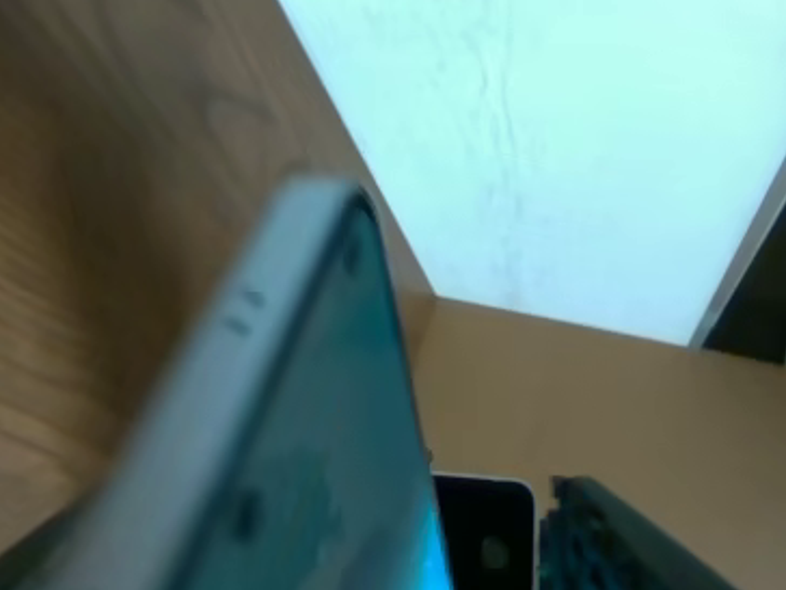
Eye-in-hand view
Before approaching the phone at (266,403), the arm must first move 0.4 cm to the left and 4.5 cm up.
